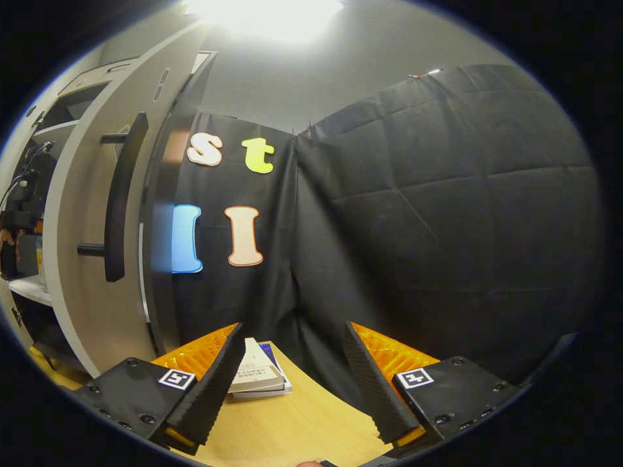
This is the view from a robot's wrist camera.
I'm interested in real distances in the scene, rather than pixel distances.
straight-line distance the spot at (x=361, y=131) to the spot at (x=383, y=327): 94.9 centimetres
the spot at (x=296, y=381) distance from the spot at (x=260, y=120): 162.4 centimetres
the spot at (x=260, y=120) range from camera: 119.3 centimetres
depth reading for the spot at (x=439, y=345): 50.9 centimetres
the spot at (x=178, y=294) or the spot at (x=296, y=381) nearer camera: The spot at (x=296, y=381)
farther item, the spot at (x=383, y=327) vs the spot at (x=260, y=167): The spot at (x=260, y=167)
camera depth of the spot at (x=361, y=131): 81.6 centimetres
